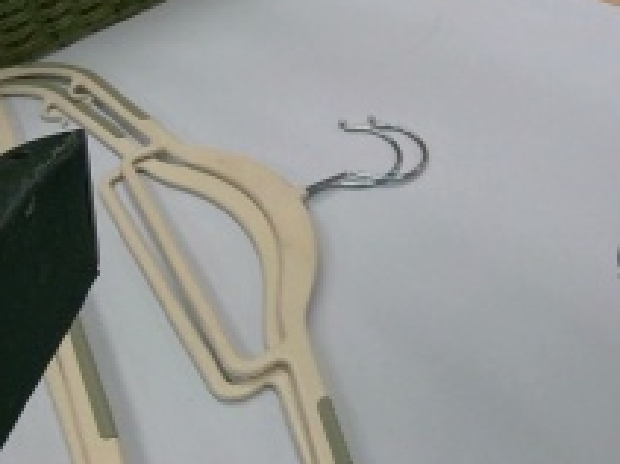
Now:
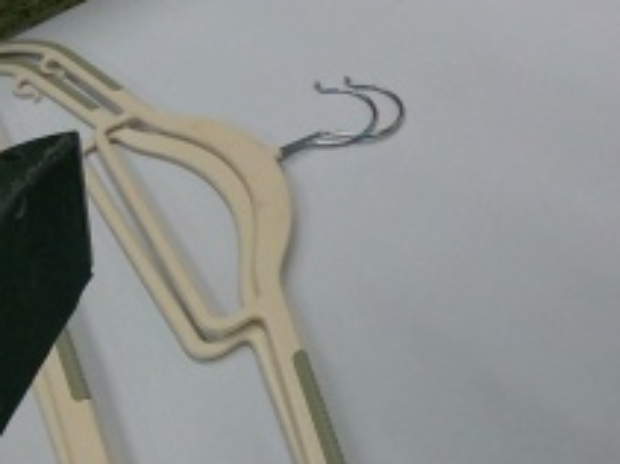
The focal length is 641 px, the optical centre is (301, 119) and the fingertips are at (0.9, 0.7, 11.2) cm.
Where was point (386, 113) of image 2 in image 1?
[410, 156]
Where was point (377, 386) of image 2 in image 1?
[400, 436]
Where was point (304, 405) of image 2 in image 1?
[328, 453]
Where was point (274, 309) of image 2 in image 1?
[299, 354]
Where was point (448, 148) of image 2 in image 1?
[470, 194]
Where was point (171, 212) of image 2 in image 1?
[198, 249]
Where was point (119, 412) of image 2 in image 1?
[143, 451]
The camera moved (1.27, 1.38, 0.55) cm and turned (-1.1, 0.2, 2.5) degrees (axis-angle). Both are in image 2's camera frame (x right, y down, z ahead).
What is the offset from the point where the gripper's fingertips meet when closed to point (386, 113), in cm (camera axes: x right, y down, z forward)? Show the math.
Same point in image 1: (410, 156)
Lens distortion: small
Corrected for the turn = (410, 156) rotated by (1.1, -0.2, -2.5) degrees = (409, 139)
Shift in y = 139 - 113 = 26 px
Pixels from centre = 139 - 119 = 20 px
Depth = (focal length × move down - pixels from centre × move ahead) / shift = (641 × 1.38 - 20 × 0.55) / 26 = (884.58 - 11) / 26 = 873.58 / 26 = 33.6 cm
Right of the camera = (x - centre x) × depth / focal length = (386 - 301) × 33.6 / 641 = 4.5 cm
Down from the camera = (y - centre y) × depth / focal length = (113 - 119) × 33.6 / 641 = -0.3 cm
From the fingertips = (right, down, depth) - fingertips = (4.5, -0.3, 33.6) - (0.9, 0.7, 11.2) = (3.6, -1.0, 22.4) cm
Between the fingers? no
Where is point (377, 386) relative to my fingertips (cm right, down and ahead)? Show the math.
Same point in image 1: (400, 436)
Lens distortion: small
Corrected for the turn = (400, 436) rotated by (1.1, -0.2, -2.5) degrees = (410, 416)
Shift in x = 410 - 377 = 33 px
Pixels from centre = 410 - 301 = 109 px
Depth = (focal length × move right - pixels from centre × move ahead) / shift = (641 × 1.27 - 109 × 0.55) / 33 = (814.07 - 59.95) / 33 = 754.12 / 33 = 22.9 cm
Right of the camera = (x - centre x) × depth / focal length = (377 - 301) × 22.9 / 641 = 2.7 cm
Down from the camera = (y - centre y) × depth / focal length = (386 - 119) × 22.9 / 641 = 9.5 cm
From the fingertips = (right, down, depth) - fingertips = (2.7, 9.5, 22.9) - (0.9, 0.7, 11.2) = (1.8, 8.8, 11.7) cm
Between the fingers? no
